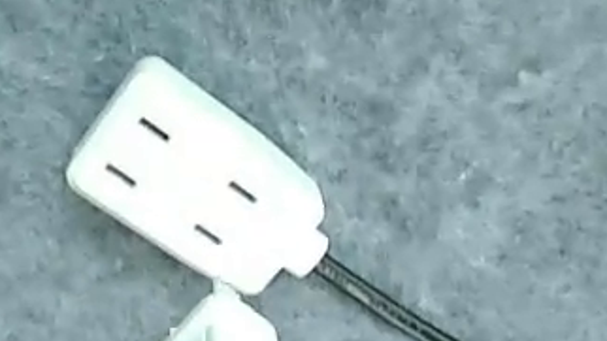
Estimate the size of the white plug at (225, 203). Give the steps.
Actual size ≈ 5.7 cm
Edges: (102, 113), (312, 267)
Size in pixels = √((312 − 102)² + (267 − 113)²) = 260 px
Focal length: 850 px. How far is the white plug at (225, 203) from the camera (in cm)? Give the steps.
Depth = focal length × actual size / size in pixels = 850 × 5.7 / 260 = 18.6 cm
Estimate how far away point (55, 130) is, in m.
0.20
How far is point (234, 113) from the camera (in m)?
0.19
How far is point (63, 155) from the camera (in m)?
0.20
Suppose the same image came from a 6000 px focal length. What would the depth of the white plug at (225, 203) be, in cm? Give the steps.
Depth = focal length × actual size / size in pixels = 6000 × 5.7 / 260 = 131.5 cm
